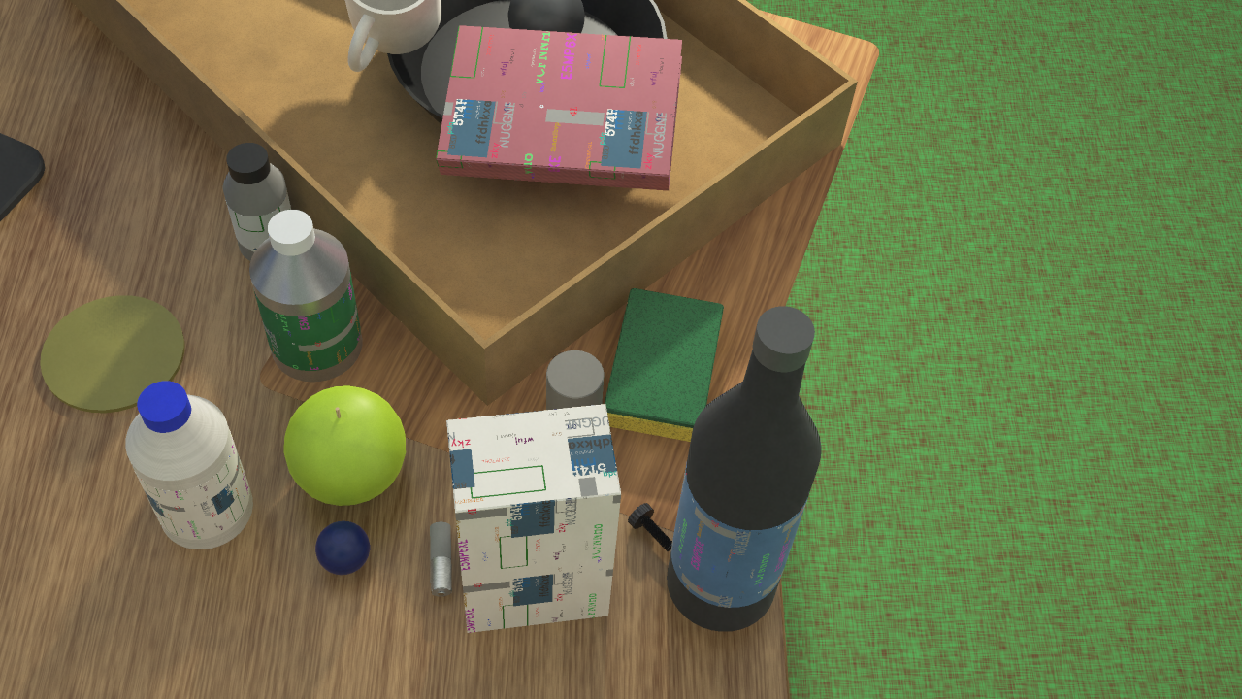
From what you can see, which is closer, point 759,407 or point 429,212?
point 759,407

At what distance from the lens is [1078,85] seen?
2415 mm

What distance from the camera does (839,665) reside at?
1.79 meters

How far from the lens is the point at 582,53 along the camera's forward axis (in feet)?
3.67

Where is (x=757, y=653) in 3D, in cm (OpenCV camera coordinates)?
(9.2, 20.4, 93.5)

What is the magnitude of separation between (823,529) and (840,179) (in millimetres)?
642

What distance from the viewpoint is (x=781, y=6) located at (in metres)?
2.49

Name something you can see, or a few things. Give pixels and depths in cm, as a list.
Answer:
- book [561,108]: 110.1 cm

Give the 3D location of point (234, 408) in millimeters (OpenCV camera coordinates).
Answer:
(-284, 43, 1022)

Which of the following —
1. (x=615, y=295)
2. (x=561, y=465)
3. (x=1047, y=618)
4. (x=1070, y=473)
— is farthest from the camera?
(x=1070, y=473)

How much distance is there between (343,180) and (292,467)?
30.0 cm

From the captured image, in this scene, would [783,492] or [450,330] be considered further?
[450,330]

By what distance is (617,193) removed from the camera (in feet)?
3.78

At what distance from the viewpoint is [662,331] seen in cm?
104.8

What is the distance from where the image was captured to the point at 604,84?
1108mm

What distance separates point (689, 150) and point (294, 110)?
0.34 metres

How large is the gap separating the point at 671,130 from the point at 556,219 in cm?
12.2

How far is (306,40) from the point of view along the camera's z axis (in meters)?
1.24
